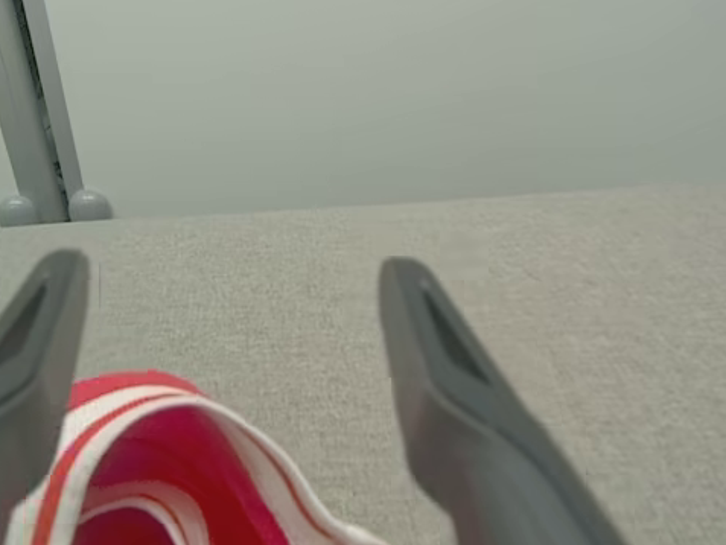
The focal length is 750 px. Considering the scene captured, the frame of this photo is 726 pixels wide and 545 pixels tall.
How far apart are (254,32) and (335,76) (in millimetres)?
78

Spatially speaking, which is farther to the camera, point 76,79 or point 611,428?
point 76,79

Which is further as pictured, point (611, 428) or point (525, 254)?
point (525, 254)

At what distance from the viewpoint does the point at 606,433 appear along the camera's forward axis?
26.3 cm

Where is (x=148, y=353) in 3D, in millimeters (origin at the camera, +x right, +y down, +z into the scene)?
(-84, 32, 286)

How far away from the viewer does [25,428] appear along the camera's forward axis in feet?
0.250

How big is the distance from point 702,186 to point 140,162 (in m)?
0.448

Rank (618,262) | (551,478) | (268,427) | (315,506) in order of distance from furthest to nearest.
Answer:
(618,262), (268,427), (315,506), (551,478)

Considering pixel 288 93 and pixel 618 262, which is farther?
pixel 288 93

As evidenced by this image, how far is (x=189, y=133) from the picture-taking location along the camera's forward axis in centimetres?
64.5

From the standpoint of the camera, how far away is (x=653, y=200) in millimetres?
420

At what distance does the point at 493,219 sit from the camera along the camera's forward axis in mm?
399

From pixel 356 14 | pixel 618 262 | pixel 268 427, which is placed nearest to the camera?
pixel 268 427

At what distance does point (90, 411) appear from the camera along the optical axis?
0.457 ft

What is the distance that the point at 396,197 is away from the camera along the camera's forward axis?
705 mm

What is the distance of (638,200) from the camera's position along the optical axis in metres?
0.421

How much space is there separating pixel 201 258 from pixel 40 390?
11.19 inches

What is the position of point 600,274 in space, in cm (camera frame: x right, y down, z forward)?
(10.2, 0.0, 34.6)

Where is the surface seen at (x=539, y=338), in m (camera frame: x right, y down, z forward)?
(0.067, 0.025, 0.303)

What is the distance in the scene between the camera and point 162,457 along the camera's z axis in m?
0.155

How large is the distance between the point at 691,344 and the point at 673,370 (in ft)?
0.063

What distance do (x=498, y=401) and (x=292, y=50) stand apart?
570 millimetres

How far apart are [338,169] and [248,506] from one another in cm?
54.5
